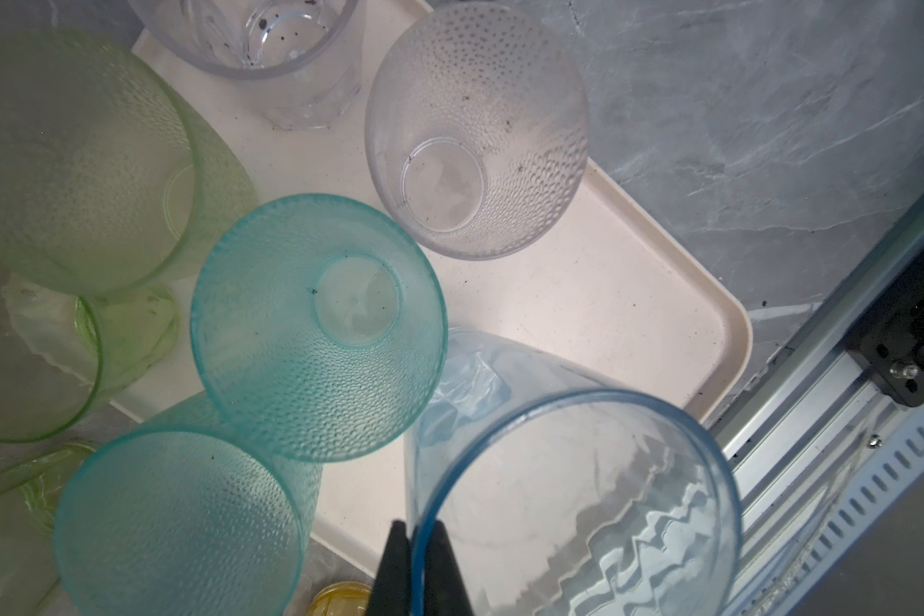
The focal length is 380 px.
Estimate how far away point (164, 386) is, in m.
0.232
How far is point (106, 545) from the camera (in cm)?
12.4
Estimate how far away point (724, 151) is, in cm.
23.5
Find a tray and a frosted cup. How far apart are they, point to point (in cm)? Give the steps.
Tray: pixel (603, 295), depth ≈ 24.1 cm
Frosted cup: pixel (180, 518), depth ≈ 12.5 cm
Gap across the image ≈ 20.9 cm
Depth gap = 24.1 − 12.5 = 11.6 cm
Straight-line distance = √(gap across the image² + depth gap²) = √(20.9² + 11.6²) = 23.9 cm
